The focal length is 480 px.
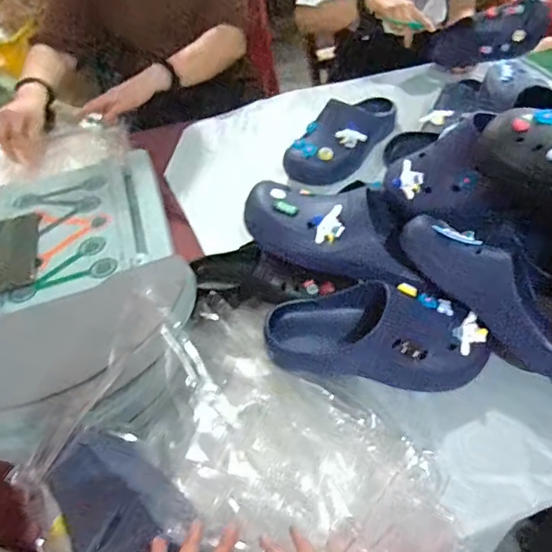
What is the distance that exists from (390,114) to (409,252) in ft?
1.372

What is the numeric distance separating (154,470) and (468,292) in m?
0.413

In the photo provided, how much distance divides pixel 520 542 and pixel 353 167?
0.839 m

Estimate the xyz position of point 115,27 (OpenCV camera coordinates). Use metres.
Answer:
(-0.360, -0.583, 1.234)

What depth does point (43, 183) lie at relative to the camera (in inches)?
35.30

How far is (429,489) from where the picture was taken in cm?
50.0

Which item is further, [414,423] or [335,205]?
[335,205]

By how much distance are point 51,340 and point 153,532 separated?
11.93 inches

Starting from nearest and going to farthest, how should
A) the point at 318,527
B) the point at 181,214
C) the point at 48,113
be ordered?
1. the point at 318,527
2. the point at 181,214
3. the point at 48,113

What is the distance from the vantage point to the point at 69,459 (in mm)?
470

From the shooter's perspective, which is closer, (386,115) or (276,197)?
(276,197)

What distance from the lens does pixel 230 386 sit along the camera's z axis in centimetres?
60.3

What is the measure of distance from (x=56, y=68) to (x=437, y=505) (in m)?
1.159

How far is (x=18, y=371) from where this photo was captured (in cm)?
62.2

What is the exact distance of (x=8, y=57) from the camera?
2.176 metres

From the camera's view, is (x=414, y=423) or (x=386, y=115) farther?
(x=386, y=115)

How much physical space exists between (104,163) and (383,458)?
0.716 m

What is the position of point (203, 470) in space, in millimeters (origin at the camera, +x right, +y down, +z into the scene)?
(-75, 220, 554)

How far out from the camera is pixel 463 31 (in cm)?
99.9

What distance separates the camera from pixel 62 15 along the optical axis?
46.85 inches

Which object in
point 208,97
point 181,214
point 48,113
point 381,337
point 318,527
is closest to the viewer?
point 318,527

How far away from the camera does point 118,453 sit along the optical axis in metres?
0.500

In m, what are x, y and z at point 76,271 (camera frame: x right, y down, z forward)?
(-0.268, -0.004, 0.731)
